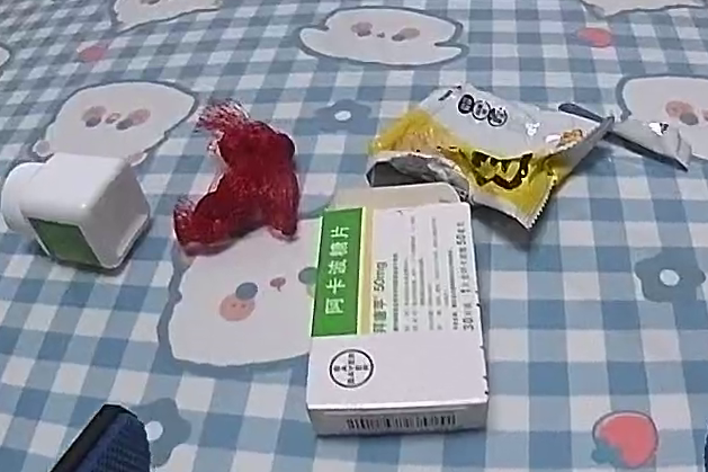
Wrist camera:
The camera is 22 cm above the table.
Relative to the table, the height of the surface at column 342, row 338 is 2 cm.
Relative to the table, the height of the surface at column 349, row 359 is 2 cm.
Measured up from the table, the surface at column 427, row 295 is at 2 cm.
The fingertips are 10 cm off the table.
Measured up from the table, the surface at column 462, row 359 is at 2 cm.
